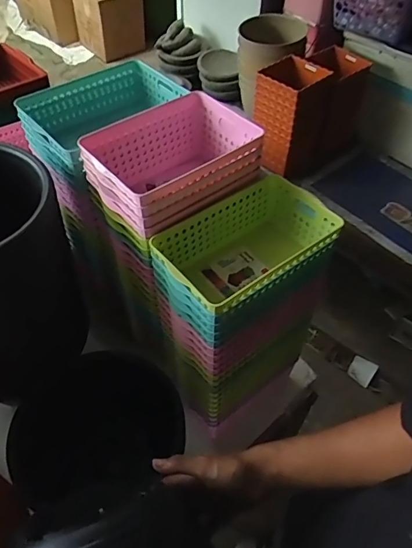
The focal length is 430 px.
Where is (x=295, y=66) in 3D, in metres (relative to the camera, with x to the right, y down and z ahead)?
(0.290, -0.675, 1.398)

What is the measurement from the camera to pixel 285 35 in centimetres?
160.8

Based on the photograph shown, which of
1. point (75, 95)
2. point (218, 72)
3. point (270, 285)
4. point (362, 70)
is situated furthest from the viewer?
point (218, 72)

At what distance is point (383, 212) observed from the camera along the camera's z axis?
143.1 cm

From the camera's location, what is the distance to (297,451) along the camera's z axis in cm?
49.6

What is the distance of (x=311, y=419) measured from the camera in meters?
1.507

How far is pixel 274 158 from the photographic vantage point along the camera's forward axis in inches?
59.48

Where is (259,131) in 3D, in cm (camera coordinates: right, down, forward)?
(8.8, -23.5, 70.7)

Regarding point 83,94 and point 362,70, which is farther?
point 362,70

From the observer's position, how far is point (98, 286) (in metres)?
1.013

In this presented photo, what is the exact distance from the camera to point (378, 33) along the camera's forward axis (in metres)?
1.391

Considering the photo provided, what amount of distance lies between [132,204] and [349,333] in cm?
125.7

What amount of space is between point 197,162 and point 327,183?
2.634ft

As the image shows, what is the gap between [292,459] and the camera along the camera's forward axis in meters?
0.494

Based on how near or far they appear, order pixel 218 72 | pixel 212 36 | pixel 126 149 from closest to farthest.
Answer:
pixel 126 149 → pixel 218 72 → pixel 212 36

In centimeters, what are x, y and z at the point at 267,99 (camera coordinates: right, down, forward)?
(19.7, -56.3, 138.3)

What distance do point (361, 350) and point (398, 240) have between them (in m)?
0.465

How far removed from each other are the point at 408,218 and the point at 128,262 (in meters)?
1.036

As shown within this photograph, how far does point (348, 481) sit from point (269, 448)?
9.1 centimetres

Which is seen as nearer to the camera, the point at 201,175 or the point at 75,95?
the point at 201,175

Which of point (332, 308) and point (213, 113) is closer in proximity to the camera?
point (213, 113)

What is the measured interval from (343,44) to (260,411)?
1.273m

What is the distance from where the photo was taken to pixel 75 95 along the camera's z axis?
34.16 inches
